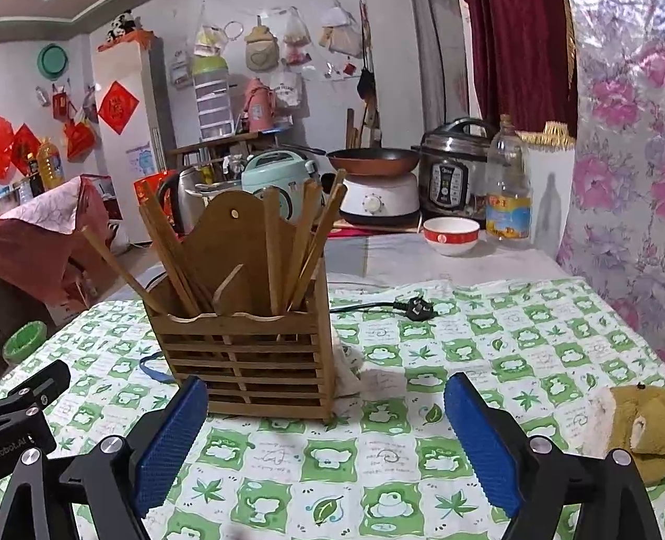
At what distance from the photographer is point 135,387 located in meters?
0.311

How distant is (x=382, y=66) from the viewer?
1823mm

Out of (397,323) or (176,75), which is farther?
(176,75)

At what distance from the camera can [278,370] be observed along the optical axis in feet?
0.819

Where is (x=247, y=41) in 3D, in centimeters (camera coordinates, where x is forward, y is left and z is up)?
(187.8, 61.3, 170.4)

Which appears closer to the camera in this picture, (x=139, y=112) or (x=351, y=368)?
(x=351, y=368)

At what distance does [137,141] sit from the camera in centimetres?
195.9

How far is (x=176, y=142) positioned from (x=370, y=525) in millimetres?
2782

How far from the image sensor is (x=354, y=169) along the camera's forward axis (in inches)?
30.14

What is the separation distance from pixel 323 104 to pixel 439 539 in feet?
8.001

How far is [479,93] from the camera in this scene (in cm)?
82.3

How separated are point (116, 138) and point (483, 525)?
281.0cm

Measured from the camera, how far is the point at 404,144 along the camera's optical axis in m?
2.077

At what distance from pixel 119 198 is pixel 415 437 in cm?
279.8

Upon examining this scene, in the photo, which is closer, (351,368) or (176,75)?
(351,368)

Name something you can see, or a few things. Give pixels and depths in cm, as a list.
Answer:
- pale cloth [352,369]: 32.4 cm

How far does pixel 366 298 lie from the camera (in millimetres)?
483

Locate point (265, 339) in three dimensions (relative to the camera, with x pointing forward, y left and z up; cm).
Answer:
(23.7, 5.1, -5.2)
